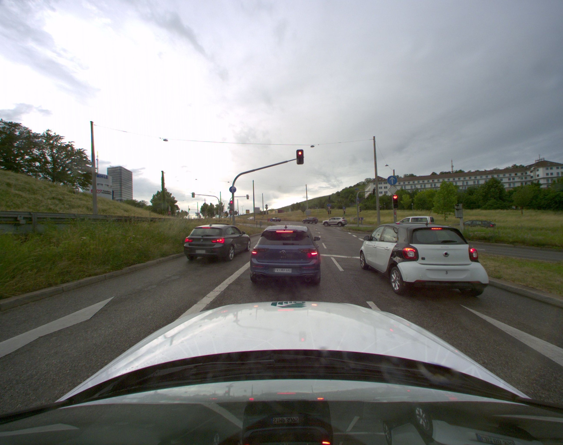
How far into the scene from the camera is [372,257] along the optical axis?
6061 millimetres

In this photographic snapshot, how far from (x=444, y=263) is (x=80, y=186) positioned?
171 ft

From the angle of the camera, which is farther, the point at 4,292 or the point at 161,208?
the point at 161,208

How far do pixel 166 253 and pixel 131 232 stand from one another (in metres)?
1.45

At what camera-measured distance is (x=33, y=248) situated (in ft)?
16.0

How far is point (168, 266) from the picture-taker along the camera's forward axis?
7.27 meters

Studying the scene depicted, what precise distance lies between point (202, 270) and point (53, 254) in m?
3.55

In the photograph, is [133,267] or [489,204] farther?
[489,204]

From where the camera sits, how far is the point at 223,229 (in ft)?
25.8

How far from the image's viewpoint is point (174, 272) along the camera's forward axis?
6484mm

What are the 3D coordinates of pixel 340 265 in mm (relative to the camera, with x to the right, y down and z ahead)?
(1961, 1536, 7479)

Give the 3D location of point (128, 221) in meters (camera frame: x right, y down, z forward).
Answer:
(-7.28, 0.01, 9.75)

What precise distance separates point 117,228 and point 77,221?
4.27 feet

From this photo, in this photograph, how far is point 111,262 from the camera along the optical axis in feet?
20.4

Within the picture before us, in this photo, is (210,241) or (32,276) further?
(210,241)

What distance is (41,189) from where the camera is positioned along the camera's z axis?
83.0 feet

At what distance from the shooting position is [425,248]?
4274mm

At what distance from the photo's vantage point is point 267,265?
4.73m

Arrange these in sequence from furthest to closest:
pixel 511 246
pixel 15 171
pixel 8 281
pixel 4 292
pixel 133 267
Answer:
pixel 15 171
pixel 511 246
pixel 133 267
pixel 8 281
pixel 4 292

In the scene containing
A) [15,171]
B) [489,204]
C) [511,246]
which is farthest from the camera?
[489,204]

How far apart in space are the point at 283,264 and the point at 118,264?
5172 mm

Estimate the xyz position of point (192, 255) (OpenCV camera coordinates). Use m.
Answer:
(-3.33, 1.21, 7.58)

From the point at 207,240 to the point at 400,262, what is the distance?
6.21 m
